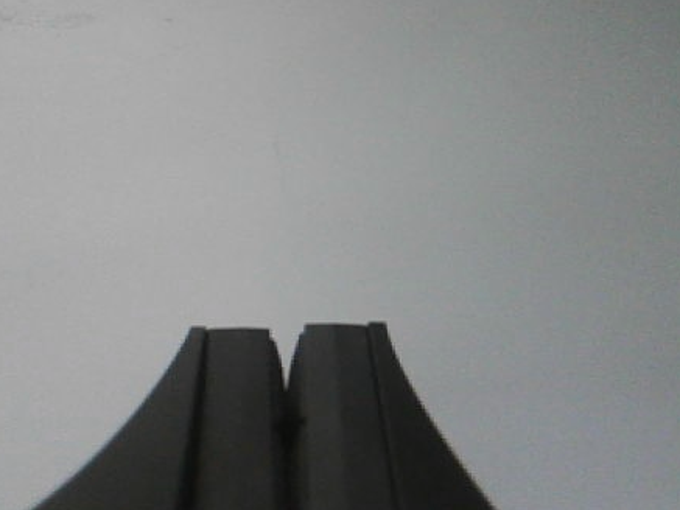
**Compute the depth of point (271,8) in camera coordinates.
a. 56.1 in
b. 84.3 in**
b.

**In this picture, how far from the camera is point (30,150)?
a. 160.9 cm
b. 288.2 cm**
a.

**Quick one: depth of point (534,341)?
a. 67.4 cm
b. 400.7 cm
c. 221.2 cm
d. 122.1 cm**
d.

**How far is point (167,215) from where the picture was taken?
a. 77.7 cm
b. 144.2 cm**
b.

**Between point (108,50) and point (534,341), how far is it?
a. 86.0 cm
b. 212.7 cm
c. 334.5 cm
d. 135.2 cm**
d.

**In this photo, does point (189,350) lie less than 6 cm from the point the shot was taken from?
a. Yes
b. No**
b.

